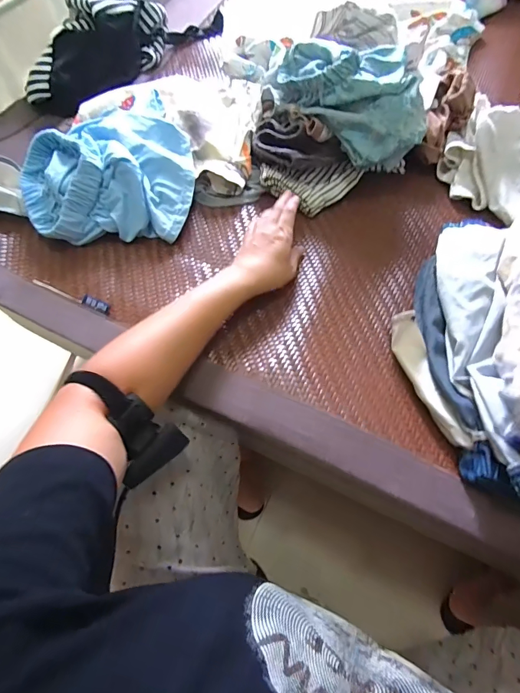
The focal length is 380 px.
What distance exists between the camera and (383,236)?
0.55m

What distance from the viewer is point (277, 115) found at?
58.4 cm

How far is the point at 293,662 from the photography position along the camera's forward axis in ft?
0.77

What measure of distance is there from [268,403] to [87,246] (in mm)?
342

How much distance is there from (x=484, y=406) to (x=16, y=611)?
1.260 ft

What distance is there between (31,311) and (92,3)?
0.54 m

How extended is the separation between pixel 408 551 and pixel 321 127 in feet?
4.46

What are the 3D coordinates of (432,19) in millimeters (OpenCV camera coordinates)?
(329, -623, 712)

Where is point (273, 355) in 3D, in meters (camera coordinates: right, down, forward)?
(0.016, 0.011, 0.451)

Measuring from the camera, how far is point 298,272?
516 mm

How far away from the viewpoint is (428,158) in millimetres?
567

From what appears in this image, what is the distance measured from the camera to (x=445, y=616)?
0.70 m

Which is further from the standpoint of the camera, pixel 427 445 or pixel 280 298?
pixel 280 298

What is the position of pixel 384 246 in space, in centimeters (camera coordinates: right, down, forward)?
(17.8, -14.4, 54.2)

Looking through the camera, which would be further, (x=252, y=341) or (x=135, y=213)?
(x=135, y=213)

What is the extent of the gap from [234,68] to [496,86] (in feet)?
1.59

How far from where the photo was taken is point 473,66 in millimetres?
714

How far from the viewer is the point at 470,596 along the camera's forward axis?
0.66m

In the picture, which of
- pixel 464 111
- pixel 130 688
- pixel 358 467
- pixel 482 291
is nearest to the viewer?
pixel 130 688

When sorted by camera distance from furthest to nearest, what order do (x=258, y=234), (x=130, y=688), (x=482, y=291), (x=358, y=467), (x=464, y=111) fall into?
(x=464, y=111) → (x=258, y=234) → (x=482, y=291) → (x=358, y=467) → (x=130, y=688)

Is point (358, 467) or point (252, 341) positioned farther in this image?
point (252, 341)

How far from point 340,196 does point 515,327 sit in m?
0.30

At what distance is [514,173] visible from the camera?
55.4cm
